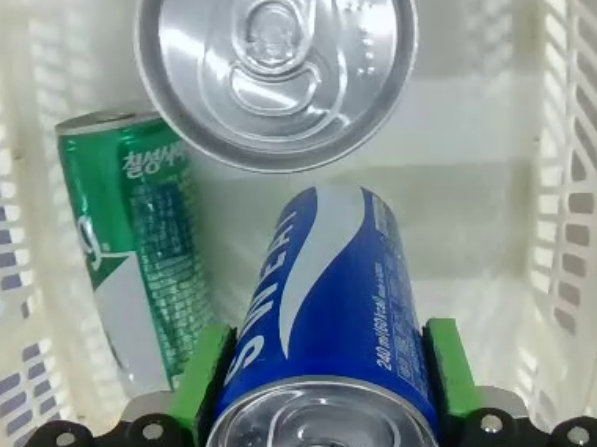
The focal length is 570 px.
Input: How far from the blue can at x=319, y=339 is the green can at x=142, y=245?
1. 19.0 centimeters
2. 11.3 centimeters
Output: 2.
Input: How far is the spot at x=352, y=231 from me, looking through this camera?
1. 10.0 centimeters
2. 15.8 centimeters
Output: 2.
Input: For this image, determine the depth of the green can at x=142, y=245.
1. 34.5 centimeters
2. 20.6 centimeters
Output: 2.
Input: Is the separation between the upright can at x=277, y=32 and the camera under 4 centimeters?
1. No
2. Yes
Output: 1.
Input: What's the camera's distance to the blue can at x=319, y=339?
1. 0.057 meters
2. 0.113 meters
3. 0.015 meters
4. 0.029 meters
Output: 2.
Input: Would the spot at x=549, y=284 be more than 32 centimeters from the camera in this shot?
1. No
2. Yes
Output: 1.
